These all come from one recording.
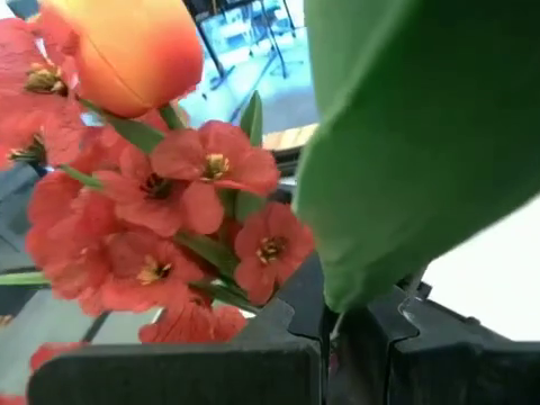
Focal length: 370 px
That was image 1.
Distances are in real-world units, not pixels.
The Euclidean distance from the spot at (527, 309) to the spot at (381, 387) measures 11.8 inches.
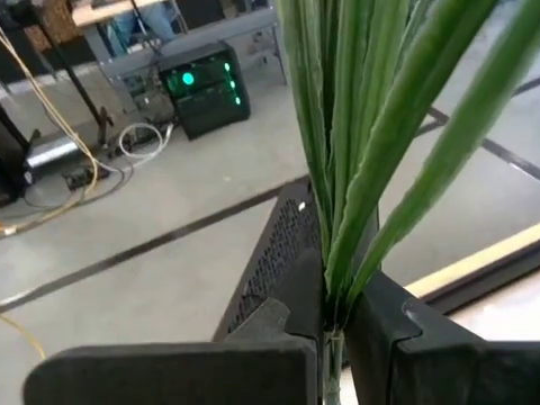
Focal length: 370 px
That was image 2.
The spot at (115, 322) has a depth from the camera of 60.2 inches.
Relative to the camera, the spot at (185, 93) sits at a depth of 93.8 inches.
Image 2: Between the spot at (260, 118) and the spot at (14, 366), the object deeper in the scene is the spot at (260, 118).
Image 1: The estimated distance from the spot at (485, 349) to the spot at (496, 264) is 13.7 inches.
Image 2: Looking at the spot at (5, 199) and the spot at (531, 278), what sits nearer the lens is the spot at (531, 278).
